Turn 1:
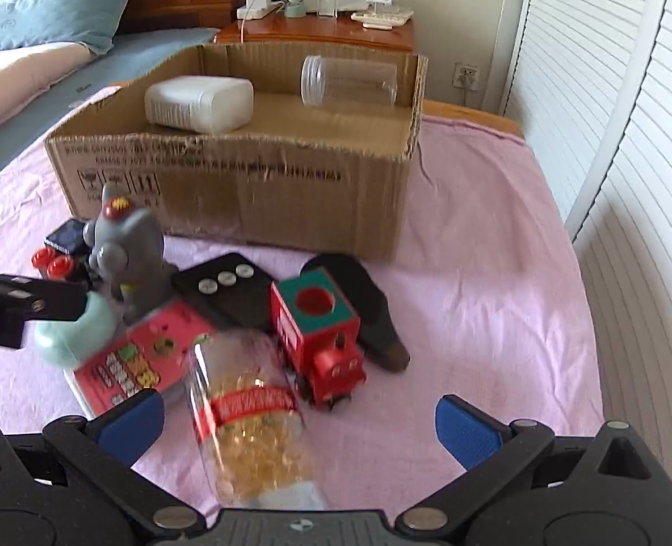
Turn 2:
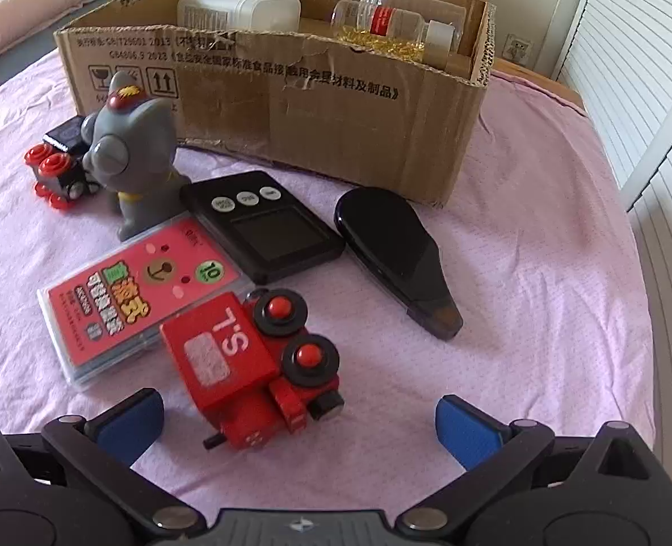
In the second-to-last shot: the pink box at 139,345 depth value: 8.1 inches
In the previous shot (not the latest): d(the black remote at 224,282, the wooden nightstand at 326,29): 35.2 inches
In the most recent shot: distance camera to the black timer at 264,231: 7.1 inches
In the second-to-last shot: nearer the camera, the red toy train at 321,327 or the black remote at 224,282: the red toy train
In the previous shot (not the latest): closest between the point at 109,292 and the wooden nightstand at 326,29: the point at 109,292
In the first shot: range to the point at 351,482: 6.7 inches
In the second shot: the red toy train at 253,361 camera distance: 5.1 inches
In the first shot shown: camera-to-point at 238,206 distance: 9.8 inches
